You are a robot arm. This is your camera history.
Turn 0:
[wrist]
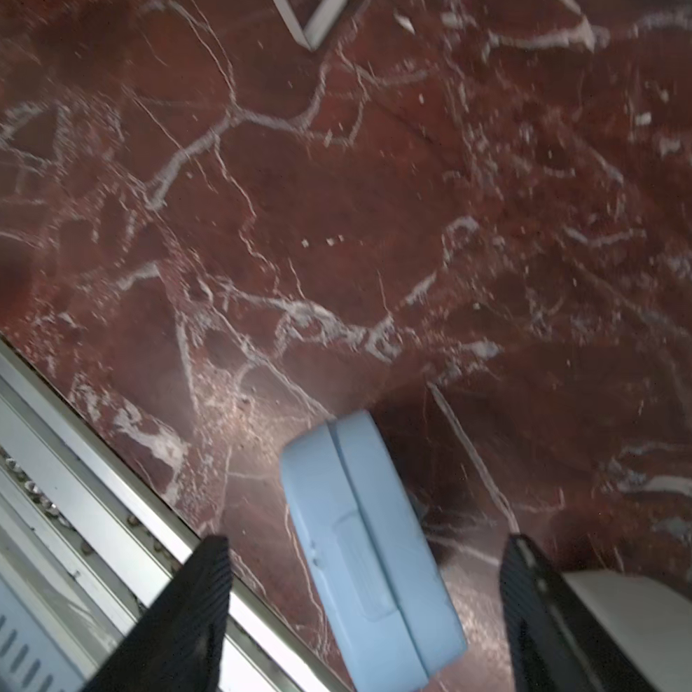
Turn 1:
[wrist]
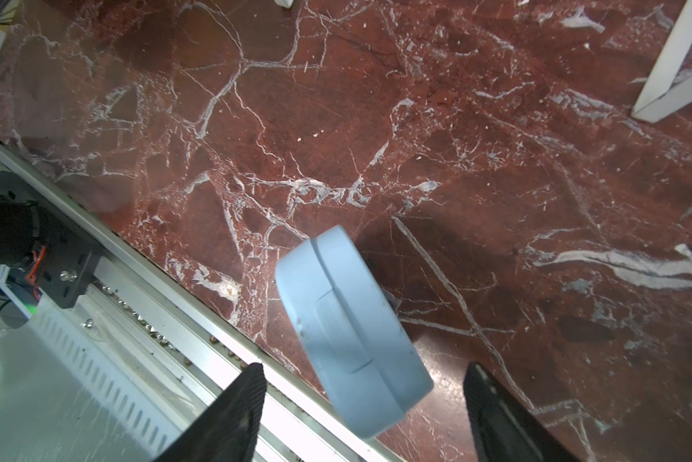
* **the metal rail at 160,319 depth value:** 0.245m
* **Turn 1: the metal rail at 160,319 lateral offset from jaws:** 0.193m left
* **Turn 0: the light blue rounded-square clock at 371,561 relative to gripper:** 0.002m right, 0.055m down, 0.039m forward
